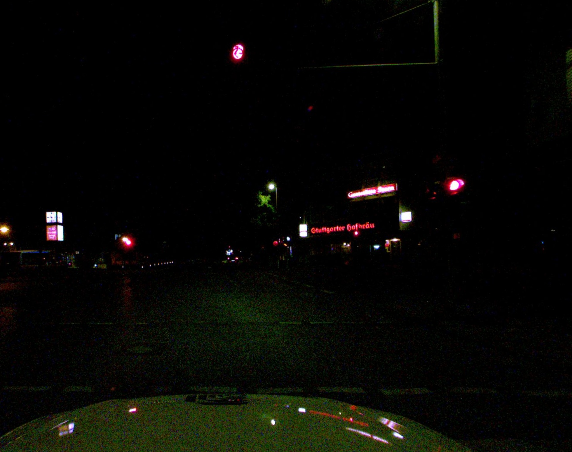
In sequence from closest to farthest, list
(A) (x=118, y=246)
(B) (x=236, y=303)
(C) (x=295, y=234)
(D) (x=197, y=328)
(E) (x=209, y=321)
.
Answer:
(D) (x=197, y=328), (E) (x=209, y=321), (B) (x=236, y=303), (A) (x=118, y=246), (C) (x=295, y=234)

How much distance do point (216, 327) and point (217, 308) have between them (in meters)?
2.58

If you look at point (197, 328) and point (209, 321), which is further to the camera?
point (209, 321)

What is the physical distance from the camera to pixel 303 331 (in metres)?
7.47

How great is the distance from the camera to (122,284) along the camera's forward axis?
19389 millimetres

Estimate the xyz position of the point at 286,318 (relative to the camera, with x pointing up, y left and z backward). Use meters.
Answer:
(-2.12, 0.01, -8.77)

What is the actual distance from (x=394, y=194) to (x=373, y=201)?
193 inches

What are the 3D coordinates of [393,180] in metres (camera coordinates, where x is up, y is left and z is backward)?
(3.87, -9.25, -36.27)

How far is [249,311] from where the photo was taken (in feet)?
32.4

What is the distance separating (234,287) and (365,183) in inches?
941

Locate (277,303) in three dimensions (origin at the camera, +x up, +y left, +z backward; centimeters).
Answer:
(-234, 27, -1162)

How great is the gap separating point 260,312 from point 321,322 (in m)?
1.78

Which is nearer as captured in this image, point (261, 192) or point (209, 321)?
point (209, 321)

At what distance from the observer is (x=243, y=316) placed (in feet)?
29.2

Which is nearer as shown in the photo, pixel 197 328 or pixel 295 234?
pixel 197 328

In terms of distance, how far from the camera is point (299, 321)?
27.9 ft

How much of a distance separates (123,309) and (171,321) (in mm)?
2656

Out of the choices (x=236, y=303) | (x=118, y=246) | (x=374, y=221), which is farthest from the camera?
(x=118, y=246)

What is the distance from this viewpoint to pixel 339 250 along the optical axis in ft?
138

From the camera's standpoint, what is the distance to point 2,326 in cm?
731

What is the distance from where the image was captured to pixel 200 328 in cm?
735

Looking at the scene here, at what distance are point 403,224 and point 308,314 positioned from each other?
91.6 feet

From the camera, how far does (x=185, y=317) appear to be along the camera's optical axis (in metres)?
8.68
